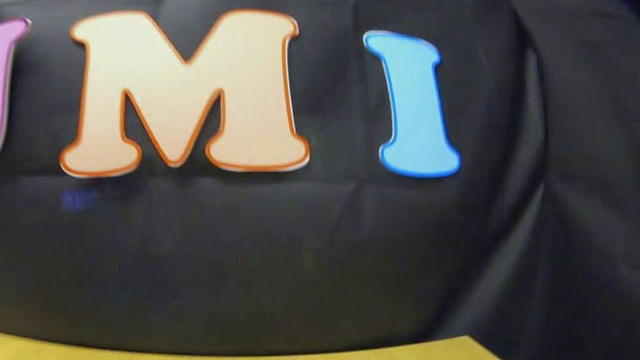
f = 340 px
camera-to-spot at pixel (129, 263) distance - 40cm.
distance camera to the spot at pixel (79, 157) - 37cm.
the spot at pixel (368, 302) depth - 53cm.
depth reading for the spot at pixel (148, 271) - 41cm.
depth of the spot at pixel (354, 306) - 52cm.
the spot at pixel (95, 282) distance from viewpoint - 38cm.
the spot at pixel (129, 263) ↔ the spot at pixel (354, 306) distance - 37cm.
